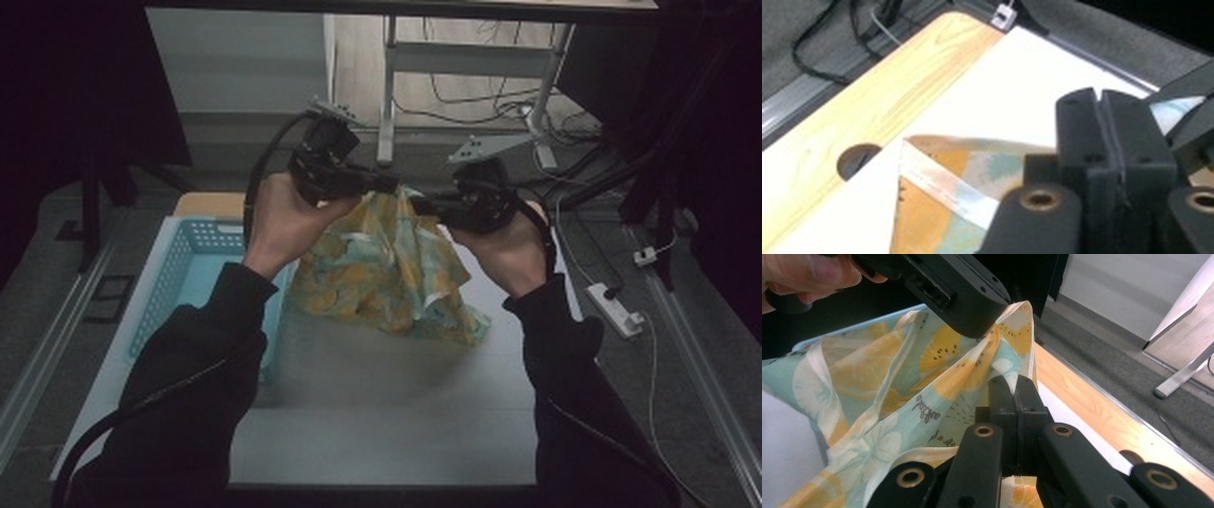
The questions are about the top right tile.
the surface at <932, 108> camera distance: 517 millimetres
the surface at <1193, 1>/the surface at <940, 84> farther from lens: The surface at <1193, 1>
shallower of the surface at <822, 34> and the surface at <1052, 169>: The surface at <1052, 169>
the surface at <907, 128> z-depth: 502 millimetres
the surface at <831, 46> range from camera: 1503 millimetres
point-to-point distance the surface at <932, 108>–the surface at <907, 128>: 34 millimetres
